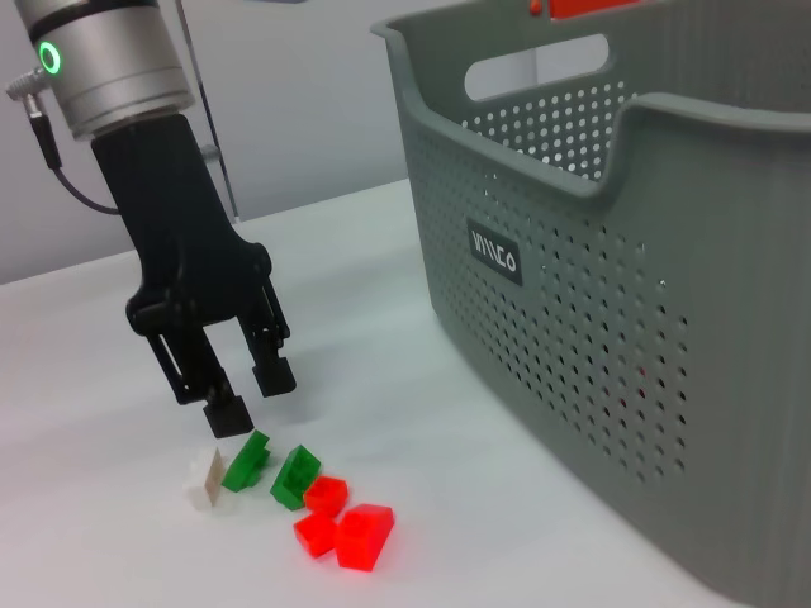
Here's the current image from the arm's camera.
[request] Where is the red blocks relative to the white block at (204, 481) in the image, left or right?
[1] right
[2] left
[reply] 1
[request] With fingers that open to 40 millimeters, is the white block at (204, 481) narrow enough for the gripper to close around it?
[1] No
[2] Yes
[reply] 2
